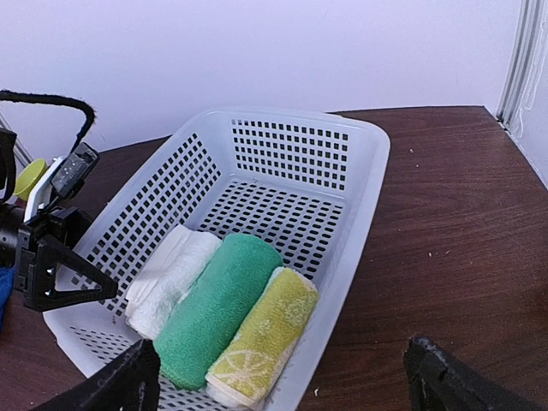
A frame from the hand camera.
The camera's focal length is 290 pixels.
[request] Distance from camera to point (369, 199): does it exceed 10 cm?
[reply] yes
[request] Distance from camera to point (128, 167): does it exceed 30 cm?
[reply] yes
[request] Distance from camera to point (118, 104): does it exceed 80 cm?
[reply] no
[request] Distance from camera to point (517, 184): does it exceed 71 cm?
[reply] no
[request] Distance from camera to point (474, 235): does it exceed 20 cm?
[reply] yes
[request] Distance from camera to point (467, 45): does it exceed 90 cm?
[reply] no
